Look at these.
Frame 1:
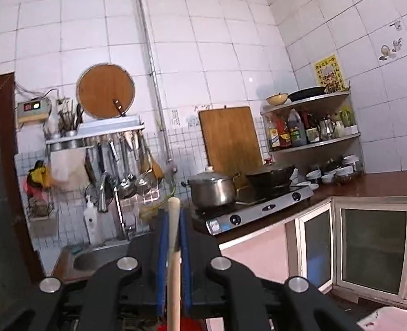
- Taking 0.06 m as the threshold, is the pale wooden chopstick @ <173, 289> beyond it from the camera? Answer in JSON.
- {"result": true}
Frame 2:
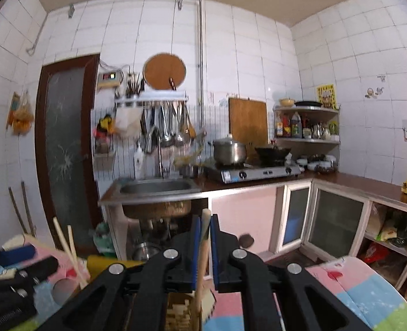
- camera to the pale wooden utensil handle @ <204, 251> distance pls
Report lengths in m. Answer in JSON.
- {"result_m": 0.1}
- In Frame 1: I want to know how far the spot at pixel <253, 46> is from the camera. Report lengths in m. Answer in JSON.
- {"result_m": 2.0}
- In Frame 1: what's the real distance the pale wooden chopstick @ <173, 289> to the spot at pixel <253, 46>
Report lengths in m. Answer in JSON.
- {"result_m": 2.2}
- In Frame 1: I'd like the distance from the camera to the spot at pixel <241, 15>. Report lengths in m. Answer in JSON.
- {"result_m": 2.0}
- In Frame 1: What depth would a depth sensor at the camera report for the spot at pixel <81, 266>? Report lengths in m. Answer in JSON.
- {"result_m": 1.0}
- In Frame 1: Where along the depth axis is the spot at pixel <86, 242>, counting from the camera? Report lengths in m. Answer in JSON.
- {"result_m": 1.3}
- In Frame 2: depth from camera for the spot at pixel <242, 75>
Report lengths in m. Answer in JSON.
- {"result_m": 1.6}
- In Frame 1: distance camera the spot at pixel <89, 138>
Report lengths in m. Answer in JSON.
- {"result_m": 1.3}
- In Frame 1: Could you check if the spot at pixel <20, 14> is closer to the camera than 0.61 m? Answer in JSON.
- {"result": false}
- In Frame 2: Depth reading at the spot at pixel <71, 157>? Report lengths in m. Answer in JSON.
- {"result_m": 1.2}
